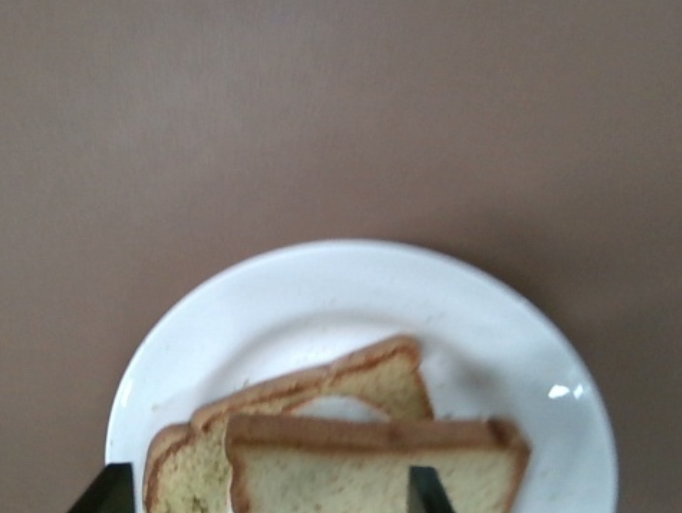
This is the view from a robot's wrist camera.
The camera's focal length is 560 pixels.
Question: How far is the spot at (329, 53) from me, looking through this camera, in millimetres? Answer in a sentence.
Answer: The scene depth at the spot at (329, 53) is 243 mm.

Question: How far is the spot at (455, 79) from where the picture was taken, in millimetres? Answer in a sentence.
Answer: The spot at (455, 79) is at a depth of 241 mm.

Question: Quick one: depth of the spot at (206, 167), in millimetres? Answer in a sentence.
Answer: The spot at (206, 167) lies at roughly 254 mm from the camera.

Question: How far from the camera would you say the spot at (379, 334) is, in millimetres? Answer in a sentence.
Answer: The spot at (379, 334) has a depth from the camera of 246 mm.

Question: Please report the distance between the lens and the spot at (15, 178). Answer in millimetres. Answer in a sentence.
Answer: From where the picture was taken, the spot at (15, 178) is about 260 mm away.

